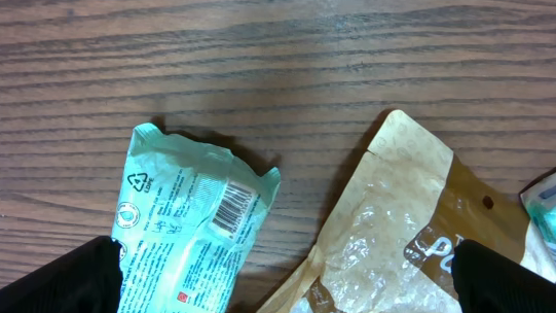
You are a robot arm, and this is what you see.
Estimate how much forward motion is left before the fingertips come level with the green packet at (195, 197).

0.07 m

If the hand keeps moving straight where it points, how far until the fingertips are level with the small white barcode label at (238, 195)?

0.07 m

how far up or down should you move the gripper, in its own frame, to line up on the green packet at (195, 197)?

Down by 0.03 m

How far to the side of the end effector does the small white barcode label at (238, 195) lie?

Left by 0.03 m

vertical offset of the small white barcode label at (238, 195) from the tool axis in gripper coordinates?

Down by 0.03 m

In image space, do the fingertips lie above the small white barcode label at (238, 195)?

No

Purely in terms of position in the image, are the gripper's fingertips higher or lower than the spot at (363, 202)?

Lower

